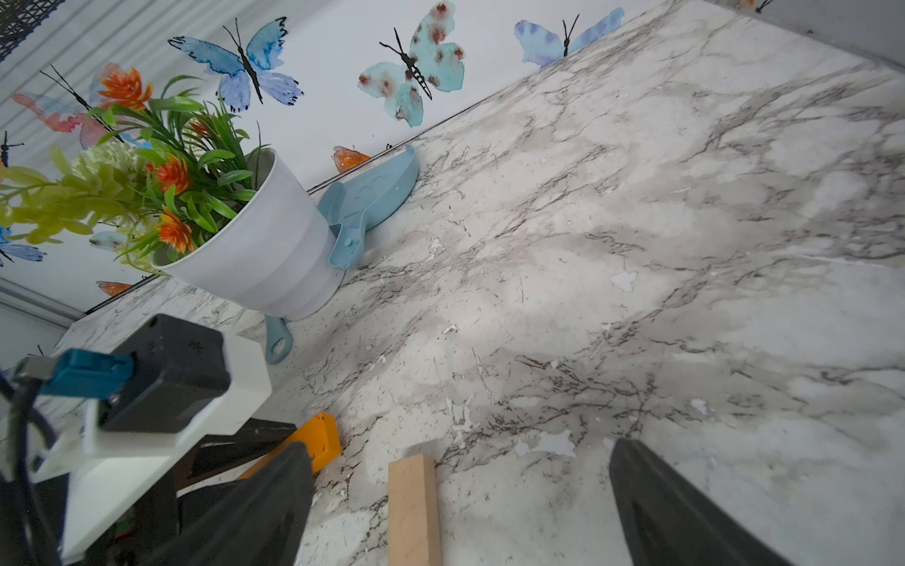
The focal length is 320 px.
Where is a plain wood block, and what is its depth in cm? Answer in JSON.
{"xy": [413, 531], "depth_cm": 16.8}
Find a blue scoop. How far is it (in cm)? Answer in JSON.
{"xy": [350, 195], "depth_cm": 42.3}
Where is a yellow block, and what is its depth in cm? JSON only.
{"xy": [318, 433], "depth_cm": 22.0}
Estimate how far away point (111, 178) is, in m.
0.229
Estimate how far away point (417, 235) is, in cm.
32.5
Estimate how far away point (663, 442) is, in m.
0.157
